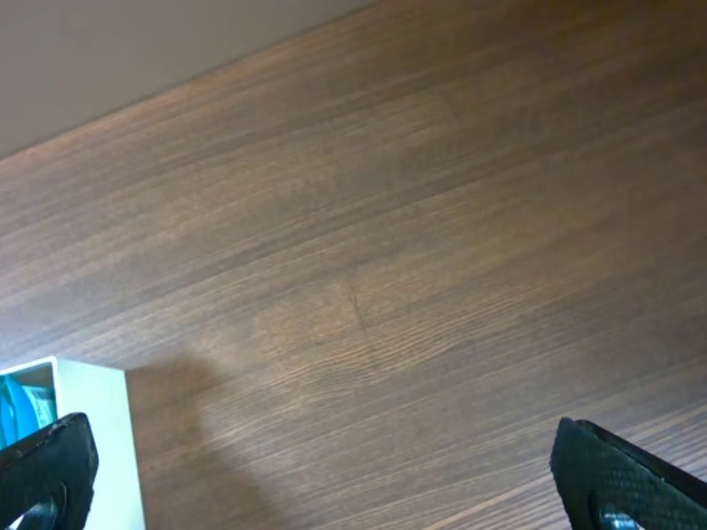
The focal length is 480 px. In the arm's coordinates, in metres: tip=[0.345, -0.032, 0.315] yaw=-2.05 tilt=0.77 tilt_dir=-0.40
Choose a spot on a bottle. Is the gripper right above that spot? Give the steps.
Bottle: pixel (2, 410)
Going straight down, the gripper lands at: (365, 432)
Error right in the image ≈ -0.236 m
Error up in the image ≈ 0.010 m
Image right, in the arm's axes = (cos(yaw), sin(yaw)) = (cos(-2.05), sin(-2.05)) = (-0.461, -0.887)
Image up, in the arm's axes = (-sin(yaw), cos(yaw)) = (0.887, -0.461)
Move = error right * image right + error up * image up = -0.236 * (-0.461, -0.887) + 0.010 * (0.887, -0.461) = (0.118, 0.205) m
New position = tip + move = (0.345, -0.032) + (0.118, 0.205) = (0.463, 0.173) m
Length of the move = sqrt(0.118^2 + 0.205^2) = 0.237 m
Lined up (within 0.02 m)? 0.237 >= 0.02, so no
